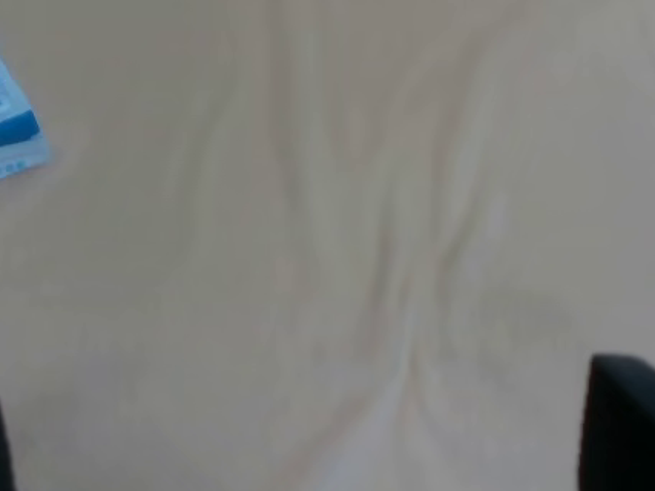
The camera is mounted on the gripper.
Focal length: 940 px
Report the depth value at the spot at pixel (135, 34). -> 54.9 centimetres
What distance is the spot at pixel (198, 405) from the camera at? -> 41.2 centimetres
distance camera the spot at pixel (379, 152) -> 49.1 centimetres
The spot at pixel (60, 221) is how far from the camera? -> 47.2 centimetres
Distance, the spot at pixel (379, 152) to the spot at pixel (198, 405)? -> 16.4 centimetres
